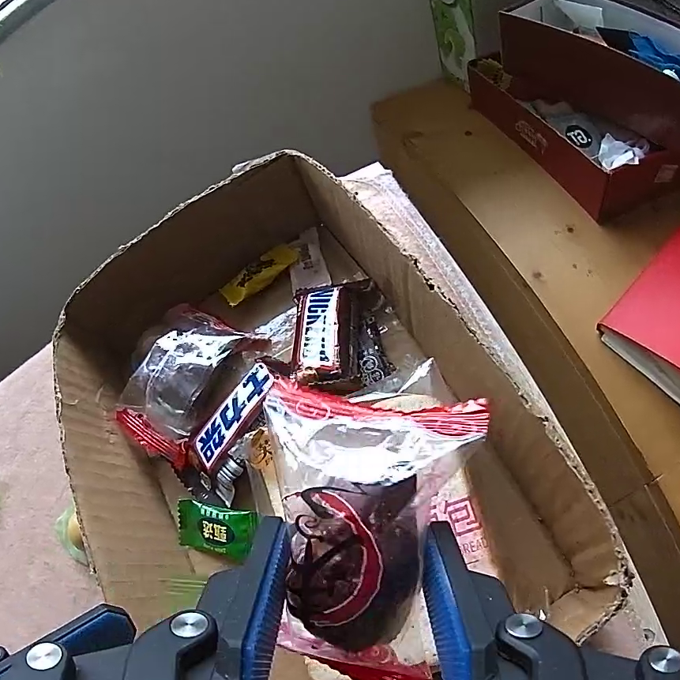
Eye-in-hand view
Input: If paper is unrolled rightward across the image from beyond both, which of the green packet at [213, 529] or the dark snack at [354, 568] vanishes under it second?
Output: the dark snack
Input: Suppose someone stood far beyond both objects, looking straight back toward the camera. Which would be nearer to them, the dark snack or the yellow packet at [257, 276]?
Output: the yellow packet
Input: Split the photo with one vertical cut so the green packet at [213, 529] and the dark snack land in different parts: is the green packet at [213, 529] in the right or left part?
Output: left
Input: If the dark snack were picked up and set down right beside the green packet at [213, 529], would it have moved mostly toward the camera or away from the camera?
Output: away from the camera
